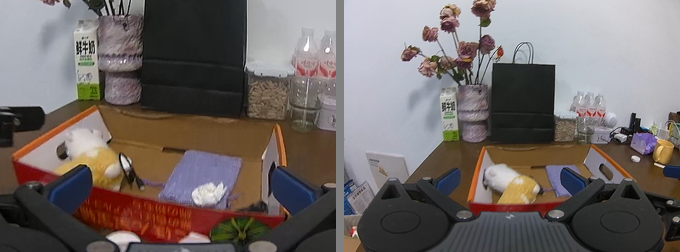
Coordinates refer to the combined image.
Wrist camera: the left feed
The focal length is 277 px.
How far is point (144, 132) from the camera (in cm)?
49.9
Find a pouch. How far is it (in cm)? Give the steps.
Location: (201, 174)
Edge pixels: (171, 174), (234, 184)
Apparent size = √((234 - 171)² + (184 - 174)²) = 64 px
Real size ≈ 9.6 cm
Depth = focal length · real size / apparent size = 277 · 9.6 / 64 = 41.5 cm
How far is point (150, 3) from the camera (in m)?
0.654
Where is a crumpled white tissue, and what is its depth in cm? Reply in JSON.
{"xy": [209, 192], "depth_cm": 33.2}
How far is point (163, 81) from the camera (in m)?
0.693
